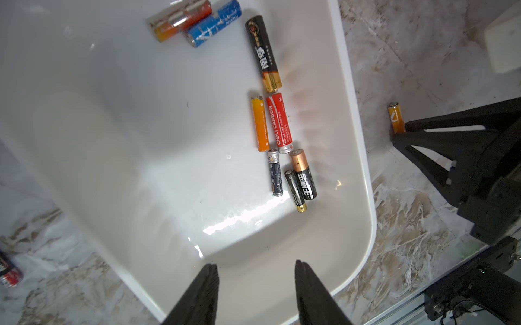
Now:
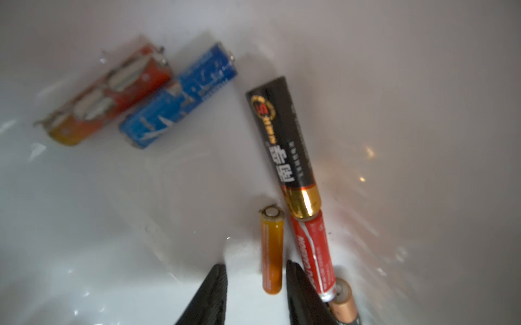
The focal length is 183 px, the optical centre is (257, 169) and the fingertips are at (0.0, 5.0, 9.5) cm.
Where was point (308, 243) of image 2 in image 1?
[274, 110]
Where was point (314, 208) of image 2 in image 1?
[277, 85]
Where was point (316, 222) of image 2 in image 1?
[277, 96]
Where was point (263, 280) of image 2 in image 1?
[254, 141]
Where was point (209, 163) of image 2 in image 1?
[226, 62]
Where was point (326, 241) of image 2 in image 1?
[283, 109]
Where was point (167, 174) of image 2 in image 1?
[205, 66]
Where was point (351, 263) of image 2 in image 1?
[302, 134]
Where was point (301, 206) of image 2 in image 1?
[271, 82]
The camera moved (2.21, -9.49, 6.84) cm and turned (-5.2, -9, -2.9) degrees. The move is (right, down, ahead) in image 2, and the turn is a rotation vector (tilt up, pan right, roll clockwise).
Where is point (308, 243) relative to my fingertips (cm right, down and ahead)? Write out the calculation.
Same point in image 1: (274, 110)
Lens distortion: small, but non-square pixels can throw off triangulation
Depth by eye ≈ 8.4 cm
Right of the camera ≈ 2.3 cm
Down from the camera ≈ 3.2 cm
From the fingertips = (right, down, depth) - fingertips = (2.3, 3.2, 8.4) - (0.0, 5.0, 9.5) = (2.3, -1.8, -1.1) cm
Between the fingers? no
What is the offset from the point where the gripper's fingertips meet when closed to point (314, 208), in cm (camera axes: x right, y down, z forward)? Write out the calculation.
Same point in image 1: (277, 85)
Lens distortion: small, but non-square pixels can throw off triangulation
Depth by eye ≈ 7.7 cm
Right of the camera = (x - centre x) · depth / focal length = (314 - 257) · 7.7 / 183 = 2.4 cm
Down from the camera = (y - centre y) · depth / focal length = (208 - 169) · 7.7 / 183 = 1.6 cm
From the fingertips = (right, down, depth) - fingertips = (2.4, 1.6, 7.7) - (0.0, 5.0, 9.5) = (2.4, -3.4, -1.8) cm
Between the fingers? no
